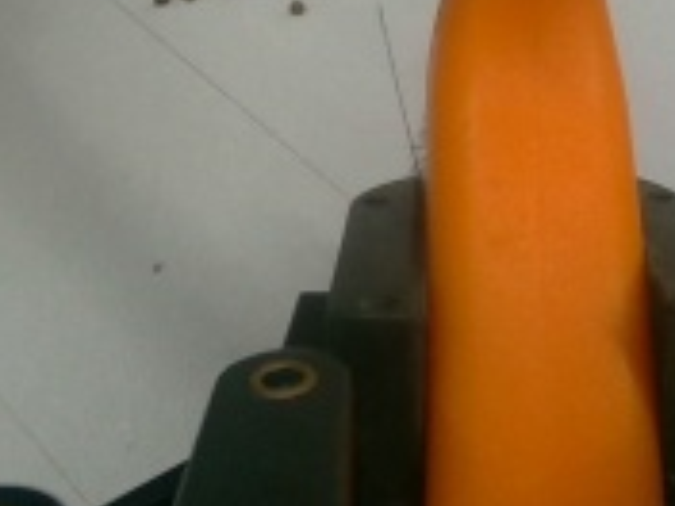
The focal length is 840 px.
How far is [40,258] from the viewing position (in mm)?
215

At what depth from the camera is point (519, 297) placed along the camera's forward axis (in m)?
0.08

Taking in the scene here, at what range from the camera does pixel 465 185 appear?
90mm

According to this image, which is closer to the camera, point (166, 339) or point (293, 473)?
point (293, 473)

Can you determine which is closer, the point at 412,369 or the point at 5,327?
the point at 412,369

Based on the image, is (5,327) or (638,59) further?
(638,59)

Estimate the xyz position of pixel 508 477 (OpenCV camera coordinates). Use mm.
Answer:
(16, 20, 76)

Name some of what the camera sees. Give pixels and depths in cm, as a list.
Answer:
- brush handle [542, 239]: 8.6 cm

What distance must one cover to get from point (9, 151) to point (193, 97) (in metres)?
0.05

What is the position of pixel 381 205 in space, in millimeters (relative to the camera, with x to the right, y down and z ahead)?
(6, -6, 106)

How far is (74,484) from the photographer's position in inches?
7.42

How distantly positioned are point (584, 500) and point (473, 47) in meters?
0.05

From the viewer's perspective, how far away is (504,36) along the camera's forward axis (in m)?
0.10

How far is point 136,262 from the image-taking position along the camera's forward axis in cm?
21.3

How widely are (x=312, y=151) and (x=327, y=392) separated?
0.16 metres

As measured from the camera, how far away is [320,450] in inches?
2.53

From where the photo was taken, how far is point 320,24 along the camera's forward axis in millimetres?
251

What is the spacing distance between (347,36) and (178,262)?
3.43 inches
